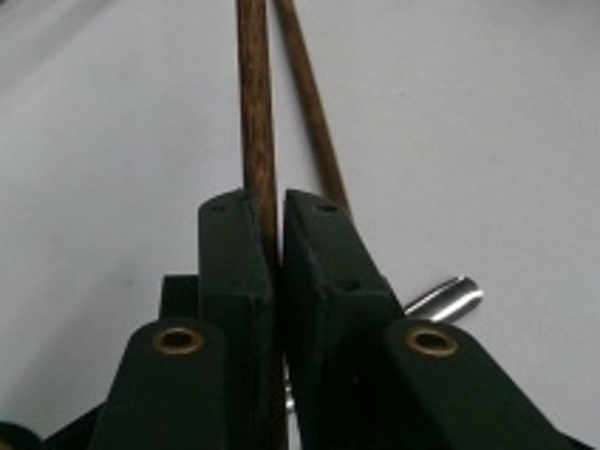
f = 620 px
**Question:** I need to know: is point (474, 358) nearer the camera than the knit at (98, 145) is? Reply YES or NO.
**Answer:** I don't see the knit anywhere in the frame.

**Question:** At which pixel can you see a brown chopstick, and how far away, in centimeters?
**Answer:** (253, 63), 11.9 cm

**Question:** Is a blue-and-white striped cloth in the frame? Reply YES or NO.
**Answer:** NO

